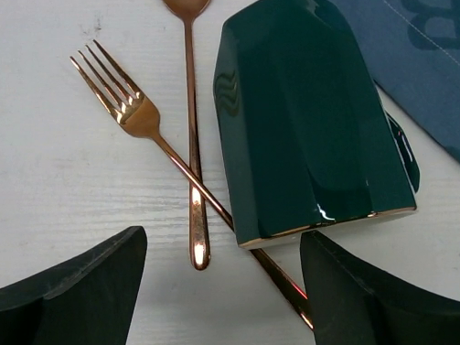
depth check: moving the dark green mug near (313, 116) to the copper fork near (130, 116), does it go closer to the camera or farther from it?
Answer: Farther.
Imagine someone sliding the copper fork near (130, 116) over to the dark green mug near (313, 116). Right or left, in the image?
Answer: Right.
